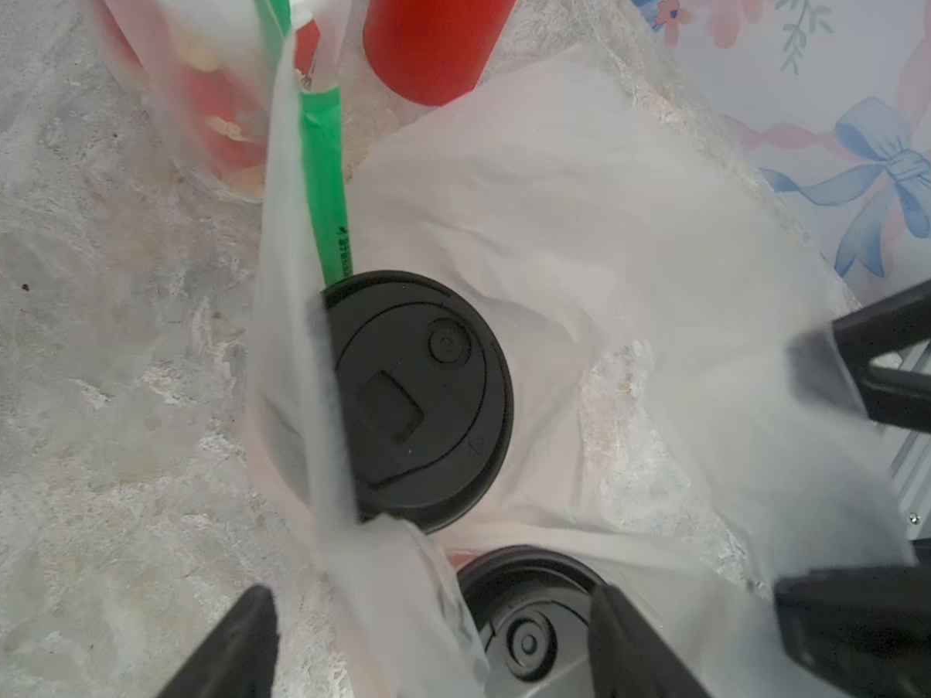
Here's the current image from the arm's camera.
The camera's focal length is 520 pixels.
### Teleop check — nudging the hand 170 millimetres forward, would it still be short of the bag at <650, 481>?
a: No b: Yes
b

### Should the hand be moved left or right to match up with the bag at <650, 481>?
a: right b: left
a

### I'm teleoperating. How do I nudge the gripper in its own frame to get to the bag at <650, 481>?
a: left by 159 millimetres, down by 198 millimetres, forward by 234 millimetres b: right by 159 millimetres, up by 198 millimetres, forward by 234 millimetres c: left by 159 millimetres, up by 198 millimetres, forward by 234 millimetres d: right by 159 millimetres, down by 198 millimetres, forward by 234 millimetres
d

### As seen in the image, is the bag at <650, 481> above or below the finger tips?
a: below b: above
b

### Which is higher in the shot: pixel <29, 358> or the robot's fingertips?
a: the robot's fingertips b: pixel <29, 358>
b

